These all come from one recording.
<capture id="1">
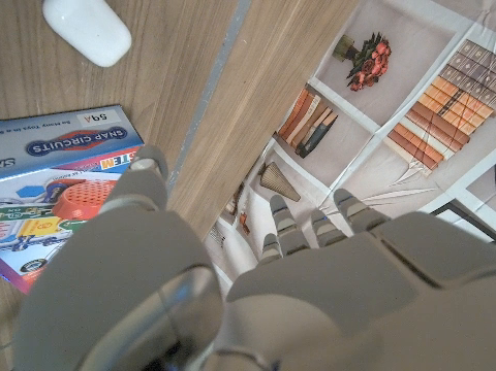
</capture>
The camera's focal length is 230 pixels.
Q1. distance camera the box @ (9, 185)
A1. roughly 206 mm

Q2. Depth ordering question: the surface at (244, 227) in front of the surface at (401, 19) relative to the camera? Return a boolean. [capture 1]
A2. false

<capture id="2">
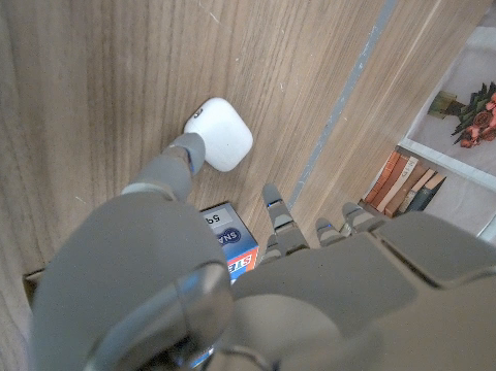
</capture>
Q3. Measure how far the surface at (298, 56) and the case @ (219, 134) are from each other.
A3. roughly 100 mm

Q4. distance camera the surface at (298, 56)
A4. roughly 205 mm

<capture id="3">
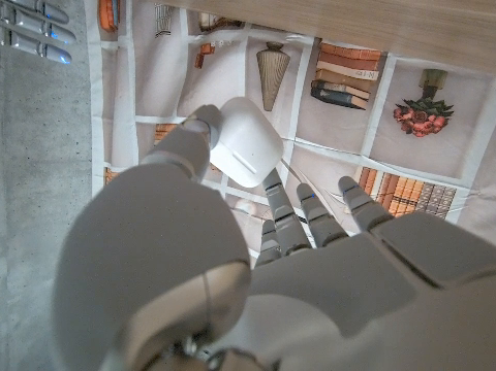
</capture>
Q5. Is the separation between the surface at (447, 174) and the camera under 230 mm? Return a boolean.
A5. false

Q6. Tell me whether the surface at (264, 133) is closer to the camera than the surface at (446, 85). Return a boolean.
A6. true

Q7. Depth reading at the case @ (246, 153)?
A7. roughly 151 mm

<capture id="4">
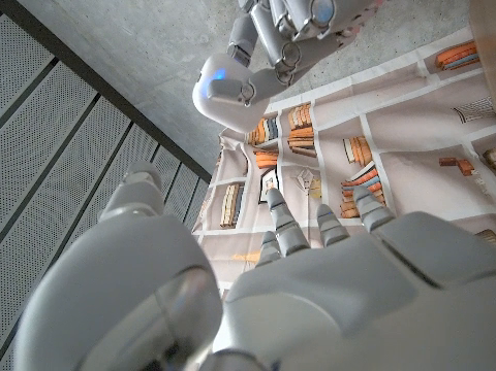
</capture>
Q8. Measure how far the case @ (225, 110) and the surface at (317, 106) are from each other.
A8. roughly 737 mm

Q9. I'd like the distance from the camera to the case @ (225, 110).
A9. roughly 180 mm

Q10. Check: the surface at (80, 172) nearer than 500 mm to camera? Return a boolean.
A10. false

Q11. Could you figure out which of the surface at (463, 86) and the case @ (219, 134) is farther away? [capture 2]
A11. the surface at (463, 86)

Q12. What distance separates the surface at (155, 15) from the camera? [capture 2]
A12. roughly 137 mm

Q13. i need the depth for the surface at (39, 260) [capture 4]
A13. roughly 1016 mm

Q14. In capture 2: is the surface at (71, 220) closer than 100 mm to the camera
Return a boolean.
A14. false

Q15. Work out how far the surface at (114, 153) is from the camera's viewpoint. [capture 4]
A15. roughly 1291 mm

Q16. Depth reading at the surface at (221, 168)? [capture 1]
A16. roughly 560 mm

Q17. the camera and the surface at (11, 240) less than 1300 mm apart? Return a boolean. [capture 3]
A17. true

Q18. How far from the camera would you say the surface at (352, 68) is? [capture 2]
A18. roughly 252 mm

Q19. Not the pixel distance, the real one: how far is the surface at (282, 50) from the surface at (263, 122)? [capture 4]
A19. roughly 835 mm

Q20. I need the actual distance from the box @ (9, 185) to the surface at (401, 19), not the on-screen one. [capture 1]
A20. roughly 578 mm

